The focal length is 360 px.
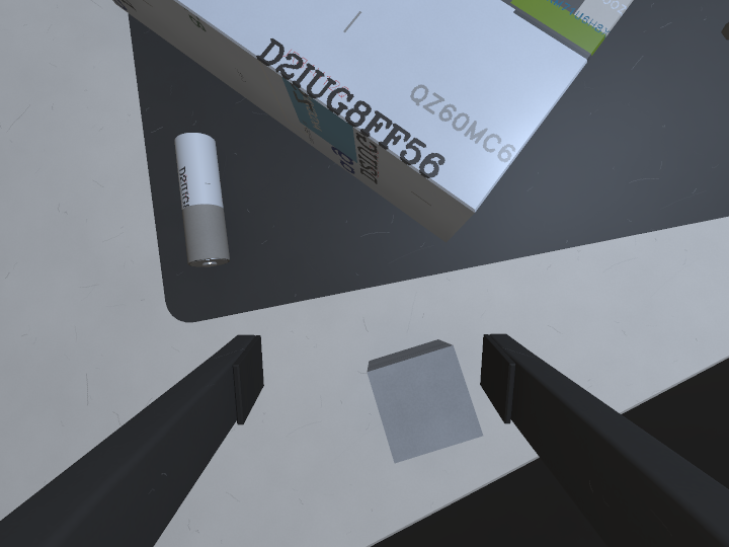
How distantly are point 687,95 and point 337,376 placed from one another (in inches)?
10.05

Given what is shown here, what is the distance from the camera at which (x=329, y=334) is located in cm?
20.1

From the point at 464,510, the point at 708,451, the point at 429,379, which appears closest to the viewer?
the point at 429,379

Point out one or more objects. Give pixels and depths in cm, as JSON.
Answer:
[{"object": "cube", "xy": [422, 400], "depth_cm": 15.7}, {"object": "battery", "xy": [201, 200], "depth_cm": 19.1}]

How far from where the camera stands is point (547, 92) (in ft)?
0.483

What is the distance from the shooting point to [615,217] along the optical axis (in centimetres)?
20.2

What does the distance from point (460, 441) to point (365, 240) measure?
0.111 meters

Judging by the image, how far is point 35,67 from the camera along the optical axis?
22.6cm

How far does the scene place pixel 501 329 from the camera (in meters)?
0.198

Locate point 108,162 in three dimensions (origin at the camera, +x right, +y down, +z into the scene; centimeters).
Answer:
(-15.3, -6.6, 21.7)

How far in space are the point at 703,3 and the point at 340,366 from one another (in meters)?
0.299

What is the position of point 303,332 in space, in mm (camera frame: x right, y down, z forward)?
(-34, 33, 202)

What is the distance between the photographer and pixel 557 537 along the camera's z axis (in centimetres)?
43.4

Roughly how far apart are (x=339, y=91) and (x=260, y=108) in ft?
0.284

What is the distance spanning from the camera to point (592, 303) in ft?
0.650

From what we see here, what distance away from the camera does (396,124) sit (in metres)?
0.148

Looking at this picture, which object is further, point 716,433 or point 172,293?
point 716,433

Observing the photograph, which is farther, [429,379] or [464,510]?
[464,510]
